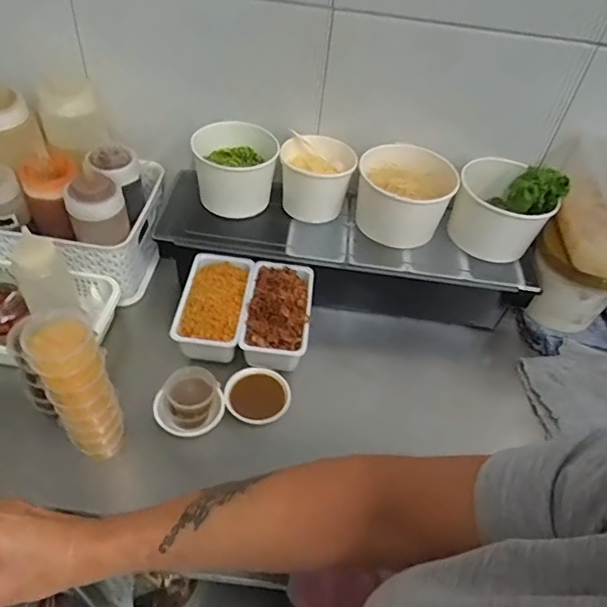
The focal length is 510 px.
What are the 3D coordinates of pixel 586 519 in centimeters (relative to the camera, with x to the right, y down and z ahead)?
(12.4, 9.5, 22.3)

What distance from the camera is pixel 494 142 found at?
76.8 cm

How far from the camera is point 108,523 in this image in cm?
38.6

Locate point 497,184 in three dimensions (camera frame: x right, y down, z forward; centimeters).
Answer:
(27.3, -16.8, 71.6)

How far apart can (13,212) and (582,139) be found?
0.734m

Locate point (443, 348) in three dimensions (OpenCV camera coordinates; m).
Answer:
(0.189, 0.060, 0.687)

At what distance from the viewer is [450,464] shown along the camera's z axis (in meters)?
0.344

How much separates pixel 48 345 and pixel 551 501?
361 millimetres

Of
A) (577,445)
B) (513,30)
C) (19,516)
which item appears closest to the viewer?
(577,445)

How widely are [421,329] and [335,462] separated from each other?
1.162 ft

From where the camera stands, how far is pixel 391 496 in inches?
13.89

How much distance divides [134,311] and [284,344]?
0.761 feet

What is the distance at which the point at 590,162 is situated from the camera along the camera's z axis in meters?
0.670

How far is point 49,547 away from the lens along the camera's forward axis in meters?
0.370

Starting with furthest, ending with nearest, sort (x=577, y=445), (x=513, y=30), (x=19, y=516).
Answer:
1. (x=513, y=30)
2. (x=19, y=516)
3. (x=577, y=445)

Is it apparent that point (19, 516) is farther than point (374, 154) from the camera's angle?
No

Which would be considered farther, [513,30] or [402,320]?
[402,320]

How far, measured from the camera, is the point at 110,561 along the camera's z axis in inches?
14.42

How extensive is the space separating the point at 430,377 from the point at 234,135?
411 mm

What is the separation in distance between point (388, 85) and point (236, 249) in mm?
374

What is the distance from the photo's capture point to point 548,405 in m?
0.620

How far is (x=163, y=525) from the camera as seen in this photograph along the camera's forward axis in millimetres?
375
